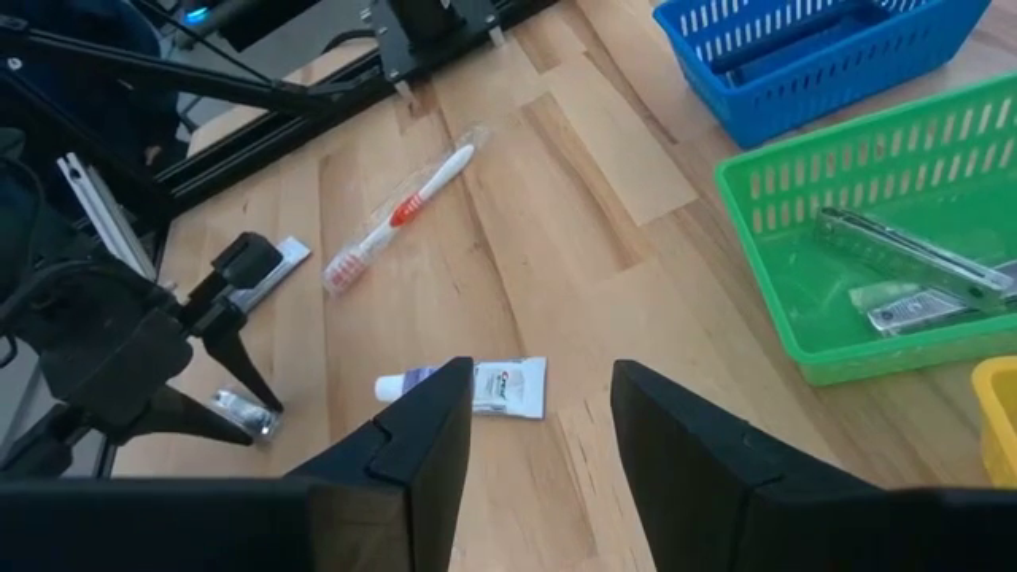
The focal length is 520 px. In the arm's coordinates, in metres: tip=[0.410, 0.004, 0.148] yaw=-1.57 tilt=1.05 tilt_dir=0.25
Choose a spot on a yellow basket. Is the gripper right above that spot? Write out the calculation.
Yellow basket: pixel (993, 375)
Spot straight below the gripper: (668, 529)
Gap right in the picture ≈ 0.116 m
Gap up in the picture ≈ 0.026 m
Picture right, in the arm's axes = (cos(yaw), sin(yaw)) = (cos(-1.57), sin(-1.57)) = (0.001, -1.000)
Picture up, in the arm's axes = (-sin(yaw), cos(yaw)) = (1.000, 0.001)
Move = gap right · picture right + gap up · picture up = 0.116 · (0.001, -1.000) + 0.026 · (1.000, 0.001) = (0.026, -0.116) m
Goal = tip + move = (0.410, 0.004) + (0.026, -0.116) = (0.436, -0.112) m
Length of the move = √(0.026² + (-0.116)²) = 0.119 m
Lined up (within 0.02 m)? 0.119 ≥ 0.02, so no
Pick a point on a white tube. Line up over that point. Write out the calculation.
White tube: pixel (510, 380)
Spot straight below the gripper: (668, 529)
Gap right in the picture ≈ -0.070 m
Gap up in the picture ≈ 0.081 m
Picture right, in the arm's axes = (cos(yaw), sin(yaw)) = (cos(-1.57), sin(-1.57)) = (0.001, -1.000)
Picture up, in the arm's axes = (-sin(yaw), cos(yaw)) = (1.000, 0.001)
Move = gap right · picture right + gap up · picture up = -0.070 · (0.001, -1.000) + 0.081 · (1.000, 0.001) = (0.081, 0.070) m
Goal = tip + move = (0.410, 0.004) + (0.081, 0.070) = (0.491, 0.074) m
Length of the move = √(0.081² + 0.070²) = 0.107 m
Lined up to begin with (within 0.02 m)? 0.107 ≥ 0.02, so no
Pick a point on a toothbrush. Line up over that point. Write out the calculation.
Toothbrush: pixel (347, 264)
Spot straight below the gripper: (668, 529)
Gap right in the picture ≈ -0.203 m
Gap up in the picture ≈ 0.200 m
Picture right, in the arm's axes = (cos(yaw), sin(yaw)) = (cos(-1.57), sin(-1.57)) = (0.001, -1.000)
Picture up, in the arm's axes = (-sin(yaw), cos(yaw)) = (1.000, 0.001)
Move = gap right · picture right + gap up · picture up = -0.203 · (0.001, -1.000) + 0.200 · (1.000, 0.001) = (0.200, 0.203) m
Goal = tip + move = (0.410, 0.004) + (0.200, 0.203) = (0.610, 0.207) m
Length of the move = √(0.200² + 0.203²) = 0.285 m
Lined up to begin with (within 0.02 m)? 0.285 ≥ 0.02, so no
